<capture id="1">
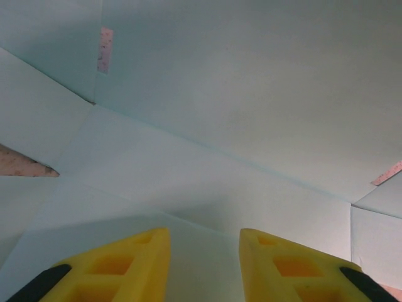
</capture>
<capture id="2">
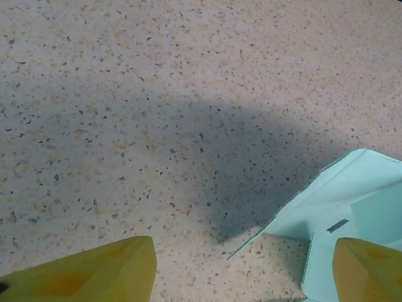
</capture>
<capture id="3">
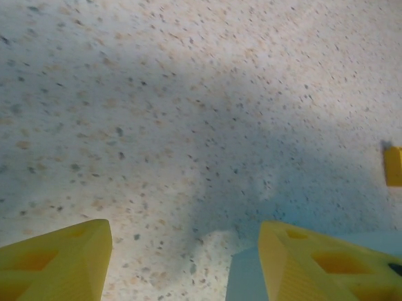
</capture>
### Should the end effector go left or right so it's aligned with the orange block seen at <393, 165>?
Right

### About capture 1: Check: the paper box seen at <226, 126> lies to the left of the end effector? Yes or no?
No

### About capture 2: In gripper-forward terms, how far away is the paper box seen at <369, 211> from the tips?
Around 7.6 cm

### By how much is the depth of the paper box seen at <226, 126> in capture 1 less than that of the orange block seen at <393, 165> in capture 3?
16.0 cm

